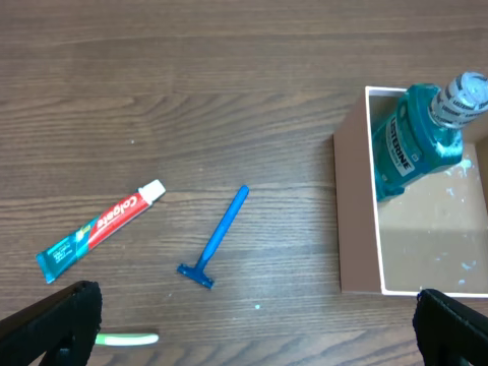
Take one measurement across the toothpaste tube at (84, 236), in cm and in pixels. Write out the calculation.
Real size ≈ 14.5 cm
Edges: (42, 269), (158, 181)
Size in the image = sqrt((158 - 42)^2 + (269 - 181)^2) = 146 px
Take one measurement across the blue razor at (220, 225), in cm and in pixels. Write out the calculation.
Real size ≈ 10.5 cm
Edges: (194, 278), (239, 189)
Size in the image = sqrt((239 - 194)^2 + (278 - 189)^2) = 100 px
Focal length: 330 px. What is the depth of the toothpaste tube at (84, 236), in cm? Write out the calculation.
Distance from the camera = focal length * real size / size in the image = 330 * 14.5 / 146 = 32.8 cm
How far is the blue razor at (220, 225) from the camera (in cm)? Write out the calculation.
Distance from the camera = focal length * real size / size in the image = 330 * 10.5 / 100 = 34.6 cm
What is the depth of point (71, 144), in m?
0.380
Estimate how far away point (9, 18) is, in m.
0.426
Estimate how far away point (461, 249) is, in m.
0.376
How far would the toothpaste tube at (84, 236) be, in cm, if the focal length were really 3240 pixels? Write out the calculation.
Distance from the camera = focal length * real size / size in the image = 3240 * 14.5 / 146 = 321.8 cm
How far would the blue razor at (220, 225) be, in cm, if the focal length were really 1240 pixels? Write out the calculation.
Distance from the camera = focal length * real size / size in the image = 1240 * 10.5 / 100 = 130.2 cm
